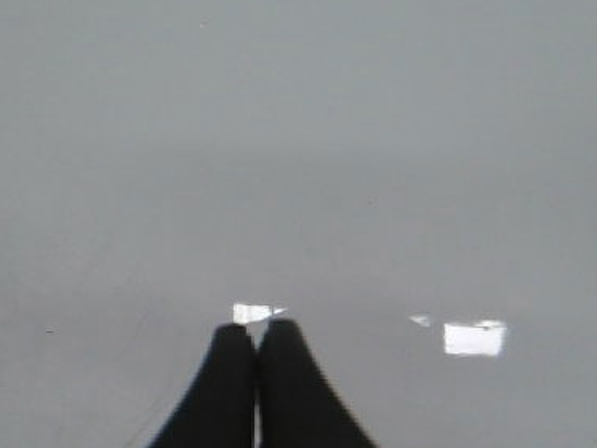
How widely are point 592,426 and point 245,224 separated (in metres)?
0.153

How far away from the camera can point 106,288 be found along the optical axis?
32.6 centimetres

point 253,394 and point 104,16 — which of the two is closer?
point 253,394

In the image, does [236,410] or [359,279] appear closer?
[236,410]

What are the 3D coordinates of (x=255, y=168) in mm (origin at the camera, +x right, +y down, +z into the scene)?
(-18, -23, 323)

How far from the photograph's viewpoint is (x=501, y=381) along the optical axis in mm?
315

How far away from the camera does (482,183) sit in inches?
12.51

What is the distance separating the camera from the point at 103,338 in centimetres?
32.6

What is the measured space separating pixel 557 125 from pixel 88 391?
218 mm

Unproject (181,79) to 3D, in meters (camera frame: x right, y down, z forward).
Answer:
(-0.049, -0.061, 0.326)

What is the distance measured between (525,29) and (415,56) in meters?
0.045

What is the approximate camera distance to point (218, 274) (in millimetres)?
323

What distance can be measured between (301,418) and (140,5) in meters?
0.274

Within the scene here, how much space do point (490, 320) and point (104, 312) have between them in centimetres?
15.6

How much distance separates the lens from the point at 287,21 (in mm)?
323

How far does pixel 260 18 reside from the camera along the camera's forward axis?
0.324 meters

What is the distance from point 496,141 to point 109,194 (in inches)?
6.33

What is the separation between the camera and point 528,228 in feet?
1.037

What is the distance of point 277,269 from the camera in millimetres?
322

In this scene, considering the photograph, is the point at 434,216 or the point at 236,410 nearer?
the point at 236,410

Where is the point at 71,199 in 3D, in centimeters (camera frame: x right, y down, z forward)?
(-9.6, -1.0, 32.8)
